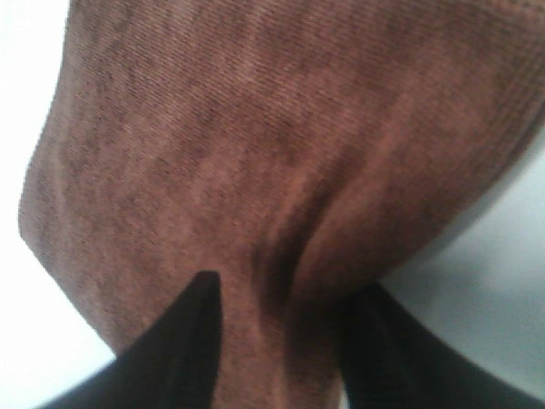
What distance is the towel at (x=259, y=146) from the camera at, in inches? 4.9 in
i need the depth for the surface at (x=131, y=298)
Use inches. 6.7 in
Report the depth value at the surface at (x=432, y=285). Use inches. 4.1 in
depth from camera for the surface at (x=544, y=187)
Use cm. 8.8 cm
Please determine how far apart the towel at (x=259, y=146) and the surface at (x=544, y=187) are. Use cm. 6.9 cm
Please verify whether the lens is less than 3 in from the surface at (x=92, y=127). no
